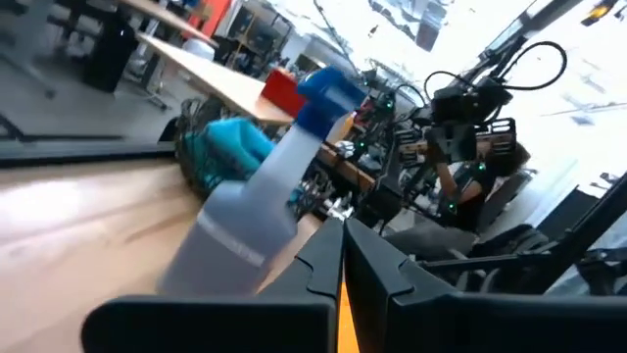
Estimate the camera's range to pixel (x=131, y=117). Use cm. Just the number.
292.8

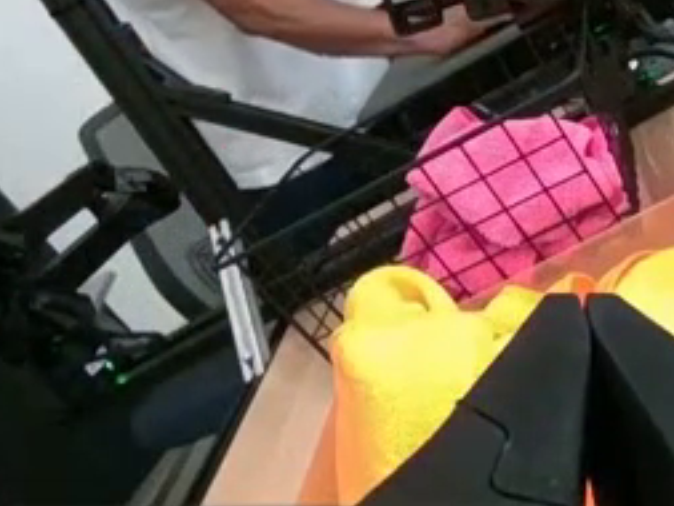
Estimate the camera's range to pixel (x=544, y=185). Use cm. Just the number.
53.9

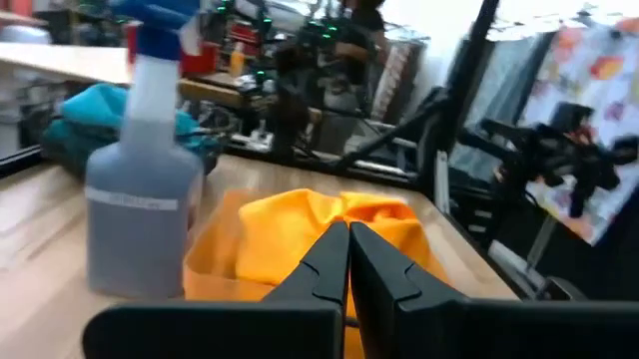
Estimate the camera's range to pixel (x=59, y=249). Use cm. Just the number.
34.2

